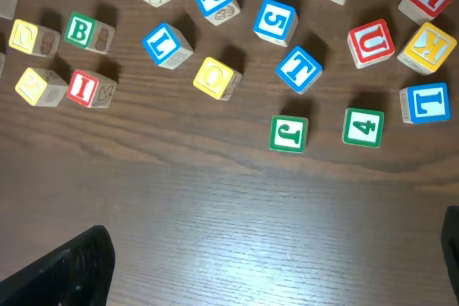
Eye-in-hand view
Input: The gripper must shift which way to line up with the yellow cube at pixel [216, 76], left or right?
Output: Left.
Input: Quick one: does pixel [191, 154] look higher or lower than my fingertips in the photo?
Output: Higher.
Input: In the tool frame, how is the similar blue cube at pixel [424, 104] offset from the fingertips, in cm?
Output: Right by 12.8 centimeters, down by 2.3 centimeters, forward by 17.5 centimeters.
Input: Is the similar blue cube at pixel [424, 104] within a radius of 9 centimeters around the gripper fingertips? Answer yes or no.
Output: No.
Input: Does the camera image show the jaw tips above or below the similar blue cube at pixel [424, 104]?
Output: Below.
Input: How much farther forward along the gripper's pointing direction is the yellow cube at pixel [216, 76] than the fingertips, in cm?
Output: 21.3 centimeters.
